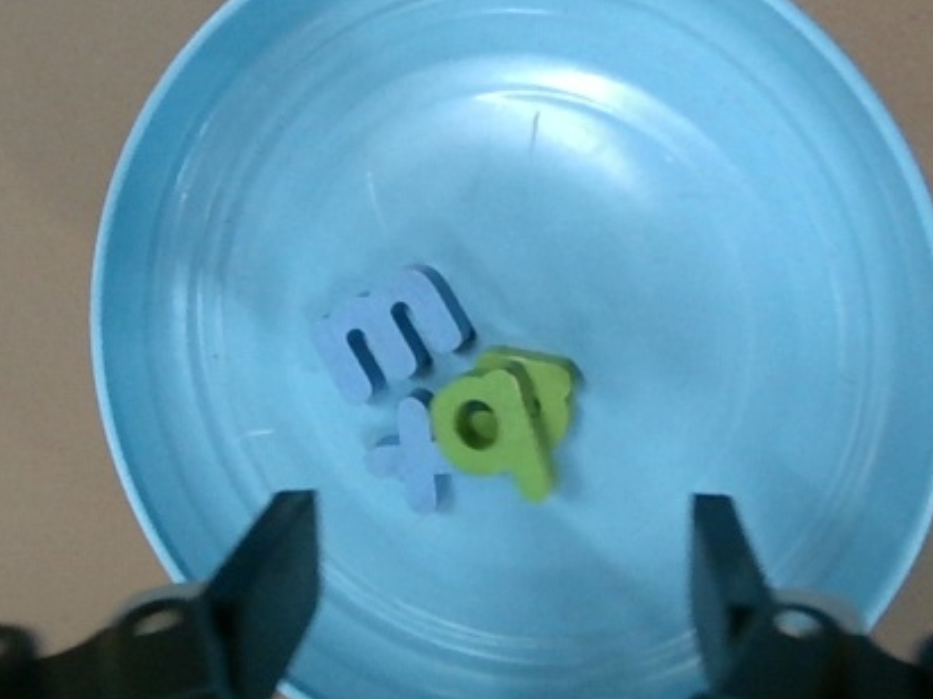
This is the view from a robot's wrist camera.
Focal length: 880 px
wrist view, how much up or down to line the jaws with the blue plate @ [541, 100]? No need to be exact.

up by 0.09 meters

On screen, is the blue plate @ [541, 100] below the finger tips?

no

